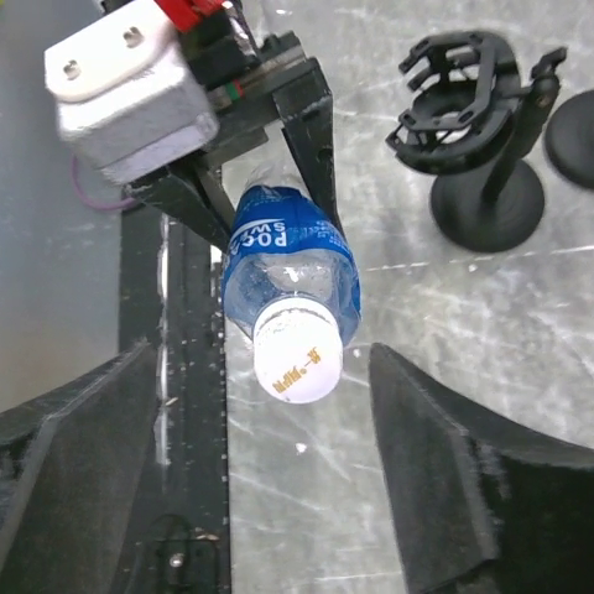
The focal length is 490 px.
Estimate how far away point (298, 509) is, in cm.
45.8
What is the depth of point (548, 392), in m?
0.445
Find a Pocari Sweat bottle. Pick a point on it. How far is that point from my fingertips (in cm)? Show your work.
Where the fingertips would meet: pixel (261, 355), depth ~ 14.9 cm
Pocari Sweat bottle: pixel (290, 275), depth ~ 18.4 cm
Ahead = object depth - fingertip depth = 18.4 - 14.9 = 3.5 cm
Right of the fingertips ~ 1.0 cm
Down from the fingertips ~ -2.6 cm
Total distance = sqrt(ahead**2 + right**2 + down**2) = sqrt(3.5**2 + 1.0**2 + (-2.6)**2) = 4.5 cm
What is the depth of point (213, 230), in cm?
24.4
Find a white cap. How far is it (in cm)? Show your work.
Pixel: (298, 349)
Edges: (297, 297), (297, 402)
Apparent span = 402 - 297 = 105 px
Real span ~ 3.6 cm
Distance = focal length * real span / apparent span = 490 * 3.6 / 105 = 16.8 cm
